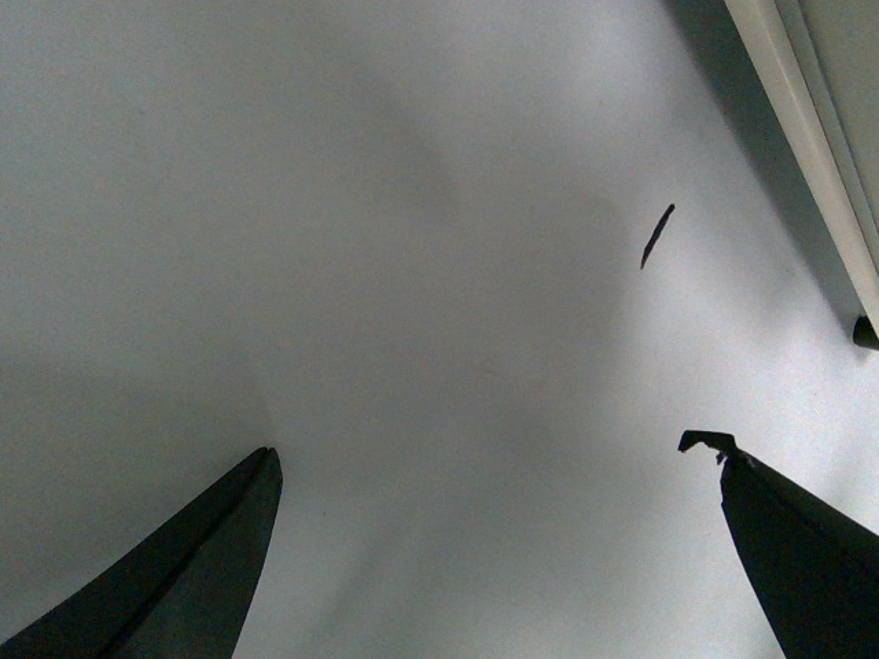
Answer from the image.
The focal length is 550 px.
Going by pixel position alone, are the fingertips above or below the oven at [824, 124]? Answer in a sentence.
The fingertips appear below the oven at [824, 124] in the picture.
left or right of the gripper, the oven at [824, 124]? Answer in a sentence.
To grasp the oven at [824, 124], the jaws have to slide right.
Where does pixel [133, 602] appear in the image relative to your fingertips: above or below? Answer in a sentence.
In the image, pixel [133, 602] is below the fingertips.
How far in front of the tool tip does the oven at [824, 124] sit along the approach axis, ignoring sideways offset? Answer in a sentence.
To be level with the oven at [824, 124], the gripper must still advance 0.074 metres.
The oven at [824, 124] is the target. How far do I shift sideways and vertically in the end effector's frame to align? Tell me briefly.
Go 0.093 metres to the right and 0.047 metres up.
